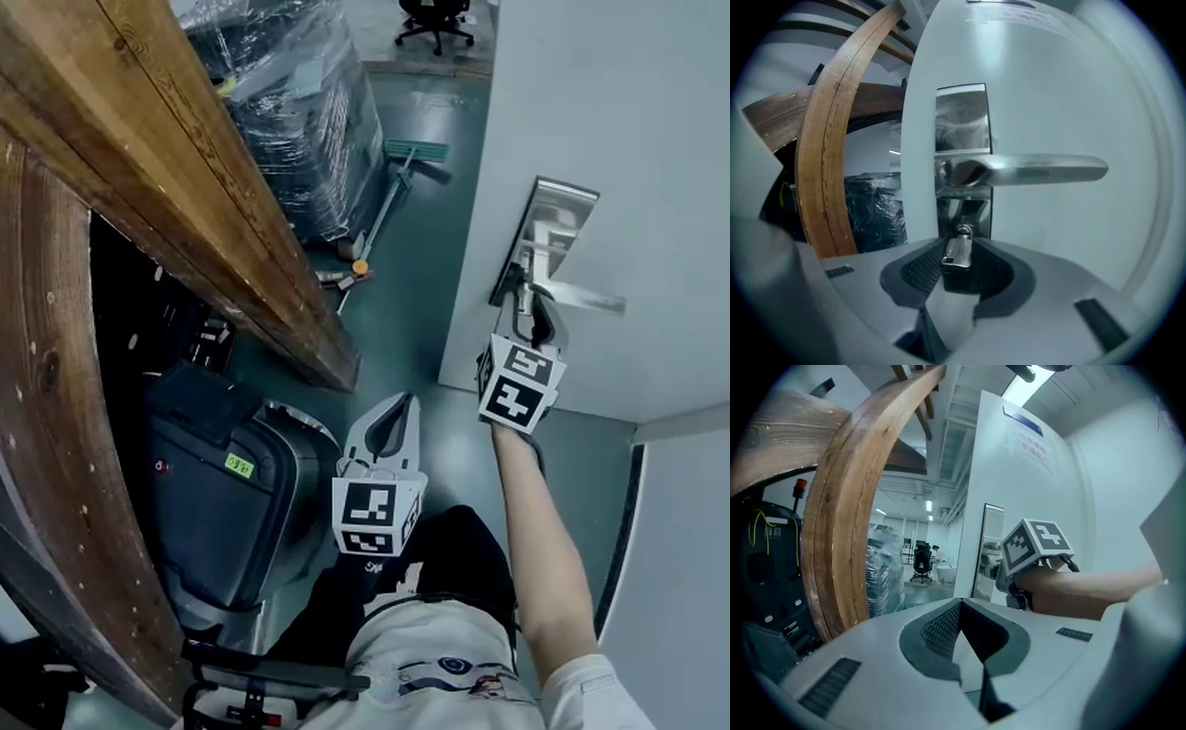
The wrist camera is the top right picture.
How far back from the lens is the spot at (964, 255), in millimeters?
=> About 95 mm.
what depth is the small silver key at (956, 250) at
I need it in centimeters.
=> About 10 cm.
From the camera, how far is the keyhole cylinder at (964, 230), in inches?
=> About 5 in.
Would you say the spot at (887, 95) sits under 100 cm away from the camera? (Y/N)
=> Y.
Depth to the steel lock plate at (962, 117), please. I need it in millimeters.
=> About 105 mm.
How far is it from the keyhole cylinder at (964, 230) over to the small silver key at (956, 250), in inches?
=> About 1 in.
